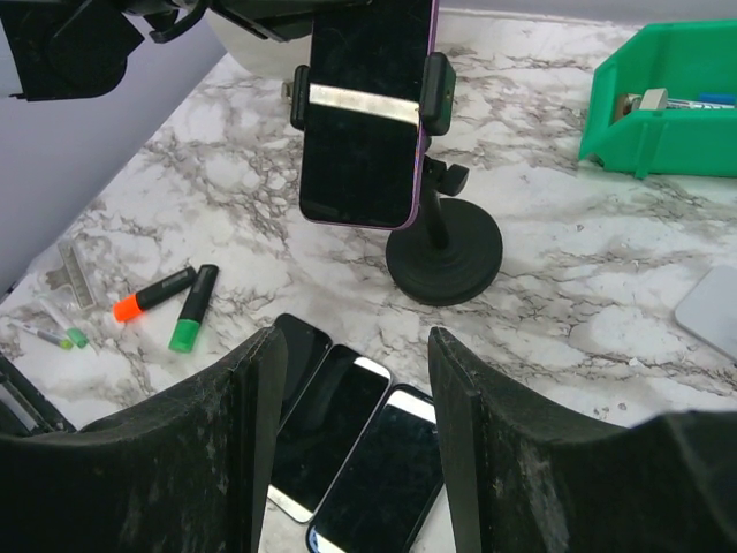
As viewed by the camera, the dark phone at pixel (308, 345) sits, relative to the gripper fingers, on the left.
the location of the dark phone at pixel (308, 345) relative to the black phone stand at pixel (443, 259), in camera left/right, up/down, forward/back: 13.0 centimetres to the left, 8.2 centimetres down and 0.7 centimetres forward
